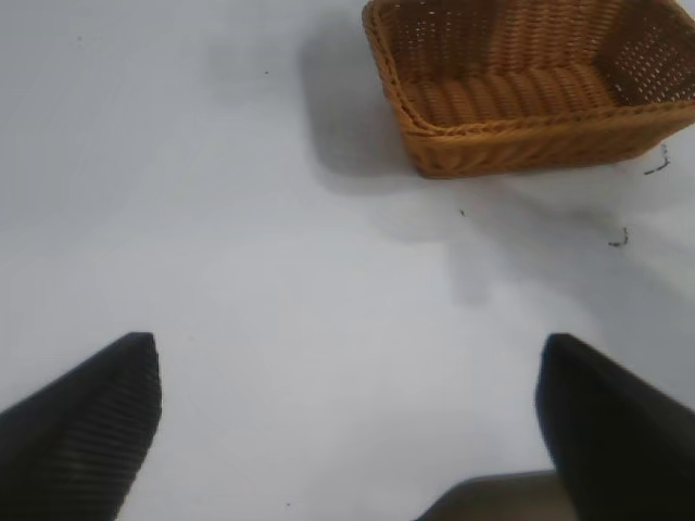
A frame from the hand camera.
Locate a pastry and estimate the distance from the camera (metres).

I can't spot any pastry.

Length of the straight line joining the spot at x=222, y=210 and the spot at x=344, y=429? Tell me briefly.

Taking depth into account, the spot at x=222, y=210 and the spot at x=344, y=429 are 0.187 metres apart.

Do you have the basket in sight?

yes

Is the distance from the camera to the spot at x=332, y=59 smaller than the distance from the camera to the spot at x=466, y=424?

no

